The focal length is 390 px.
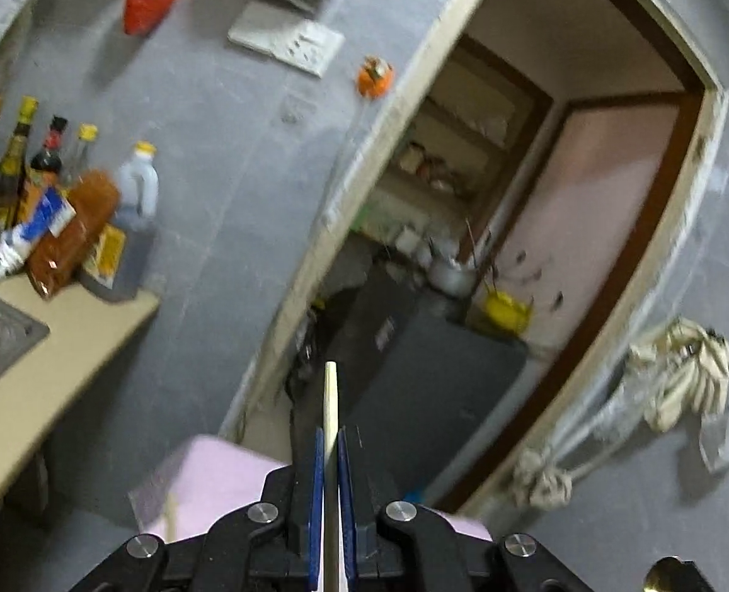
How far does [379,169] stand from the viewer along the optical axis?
0.643 metres

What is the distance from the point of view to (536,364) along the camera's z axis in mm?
1258

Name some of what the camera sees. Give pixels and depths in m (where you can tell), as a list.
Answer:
- pink cloth (215, 484): 0.353 m
- small gold spoon (654, 588)
- pale wooden chopstick (330, 402)

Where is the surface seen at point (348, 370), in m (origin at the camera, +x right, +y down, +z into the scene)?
(-0.055, 0.261, 1.358)

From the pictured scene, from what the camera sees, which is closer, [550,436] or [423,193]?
[550,436]

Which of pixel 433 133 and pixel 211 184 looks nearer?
pixel 211 184

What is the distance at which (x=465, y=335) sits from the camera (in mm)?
1170

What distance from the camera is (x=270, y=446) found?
1538 mm

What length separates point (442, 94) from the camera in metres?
1.836

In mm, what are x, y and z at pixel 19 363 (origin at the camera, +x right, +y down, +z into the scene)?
(-397, 67, 313)

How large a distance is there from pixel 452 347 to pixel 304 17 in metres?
0.971

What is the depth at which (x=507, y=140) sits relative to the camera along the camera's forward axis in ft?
6.165

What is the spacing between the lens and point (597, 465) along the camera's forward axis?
2.627 ft

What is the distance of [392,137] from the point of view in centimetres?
62.4

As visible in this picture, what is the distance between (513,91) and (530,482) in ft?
6.232

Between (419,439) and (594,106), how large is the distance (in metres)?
1.703

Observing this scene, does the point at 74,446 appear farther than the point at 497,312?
No

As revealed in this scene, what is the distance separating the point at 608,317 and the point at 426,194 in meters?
1.330
